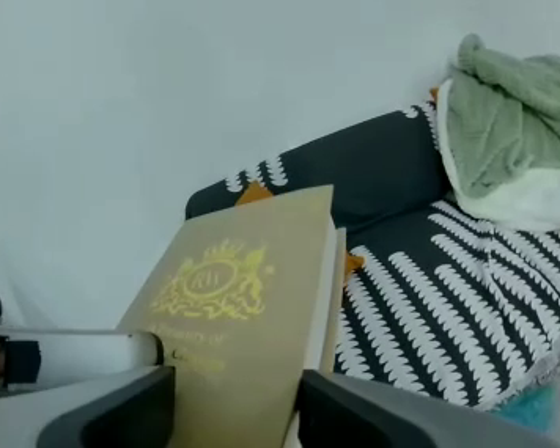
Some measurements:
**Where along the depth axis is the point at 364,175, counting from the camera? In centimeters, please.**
73.2

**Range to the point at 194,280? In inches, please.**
5.0

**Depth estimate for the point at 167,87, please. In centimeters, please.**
59.9

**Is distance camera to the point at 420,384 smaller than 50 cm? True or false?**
True

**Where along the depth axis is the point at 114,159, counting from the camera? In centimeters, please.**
65.1

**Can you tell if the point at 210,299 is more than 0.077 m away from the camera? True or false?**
True

